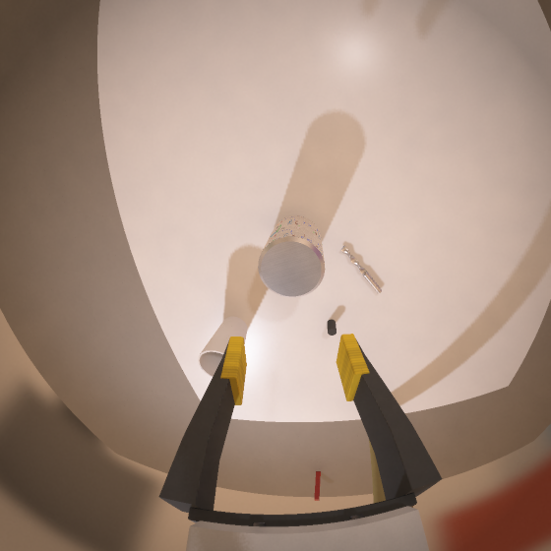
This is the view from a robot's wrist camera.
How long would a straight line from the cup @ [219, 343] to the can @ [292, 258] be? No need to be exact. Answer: 19 cm
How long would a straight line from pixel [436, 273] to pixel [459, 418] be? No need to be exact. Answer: 223 cm
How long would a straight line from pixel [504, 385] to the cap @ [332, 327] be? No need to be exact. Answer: 66 cm
